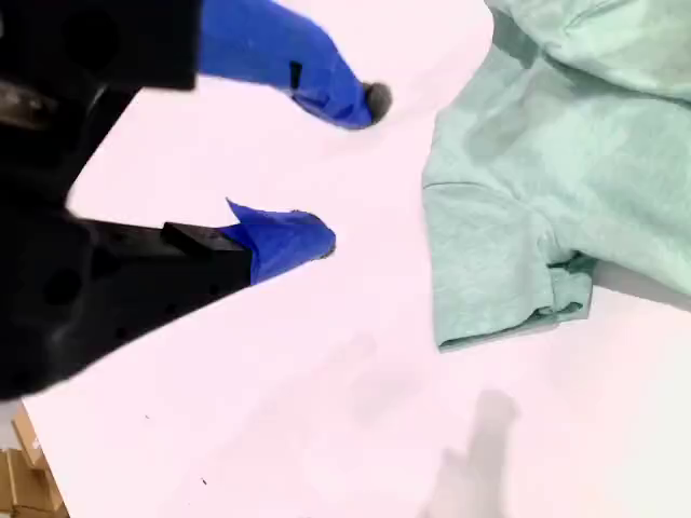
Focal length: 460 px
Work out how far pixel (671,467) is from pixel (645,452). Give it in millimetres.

About 6 mm

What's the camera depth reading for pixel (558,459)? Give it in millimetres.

About 136 mm

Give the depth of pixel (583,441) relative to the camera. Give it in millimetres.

About 134 mm

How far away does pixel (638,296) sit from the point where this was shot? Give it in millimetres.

About 140 mm

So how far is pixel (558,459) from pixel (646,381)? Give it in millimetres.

About 35 mm

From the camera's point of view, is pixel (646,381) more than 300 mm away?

No

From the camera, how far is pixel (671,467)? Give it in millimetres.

About 120 mm

